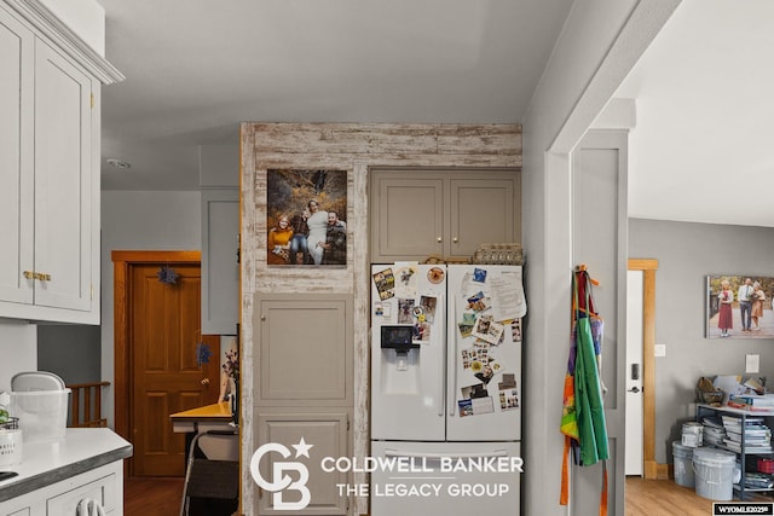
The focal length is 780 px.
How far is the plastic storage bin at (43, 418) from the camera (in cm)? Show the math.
Edges: (10, 412), (68, 412)
Physical size ≈ 20.6 cm
Size in pixels = 68 - 10 = 58 px
Depth = focal length * physical size / size in pixels = 780 * 20.6 / 58 = 277.0 cm
